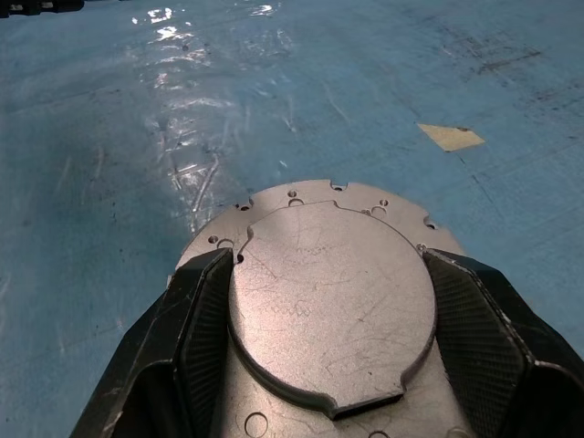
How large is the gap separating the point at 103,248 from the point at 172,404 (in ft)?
0.421

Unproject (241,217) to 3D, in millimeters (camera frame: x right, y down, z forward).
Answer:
(-15, -1, 118)

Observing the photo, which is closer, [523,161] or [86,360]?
[86,360]

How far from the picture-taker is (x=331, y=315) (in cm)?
8.8

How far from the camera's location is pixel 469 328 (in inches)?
3.08

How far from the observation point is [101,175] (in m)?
0.204

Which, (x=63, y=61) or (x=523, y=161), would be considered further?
(x=63, y=61)

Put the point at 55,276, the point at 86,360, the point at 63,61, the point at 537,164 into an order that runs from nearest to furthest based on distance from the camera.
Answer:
the point at 86,360
the point at 55,276
the point at 537,164
the point at 63,61

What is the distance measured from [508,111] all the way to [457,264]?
0.583 feet

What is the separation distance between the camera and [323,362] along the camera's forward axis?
8.0 cm

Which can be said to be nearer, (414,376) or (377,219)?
(414,376)

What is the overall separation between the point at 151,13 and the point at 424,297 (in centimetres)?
38.5

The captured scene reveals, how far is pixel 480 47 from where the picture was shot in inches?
10.59

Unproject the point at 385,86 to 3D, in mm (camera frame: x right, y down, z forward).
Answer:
(66, -91, 244)

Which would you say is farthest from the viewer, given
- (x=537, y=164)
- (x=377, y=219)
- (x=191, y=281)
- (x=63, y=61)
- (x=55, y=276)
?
(x=63, y=61)

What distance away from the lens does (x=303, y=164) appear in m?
0.199

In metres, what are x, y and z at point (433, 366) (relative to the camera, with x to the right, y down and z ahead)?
(0.034, 0.035, 0.085)

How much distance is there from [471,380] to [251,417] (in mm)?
48

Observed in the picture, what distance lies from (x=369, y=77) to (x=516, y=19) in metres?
0.156

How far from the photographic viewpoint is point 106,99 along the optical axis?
10.15 inches

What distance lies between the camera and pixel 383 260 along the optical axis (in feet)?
0.323

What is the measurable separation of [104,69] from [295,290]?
0.282 meters

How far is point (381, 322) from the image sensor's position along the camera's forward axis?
0.284ft
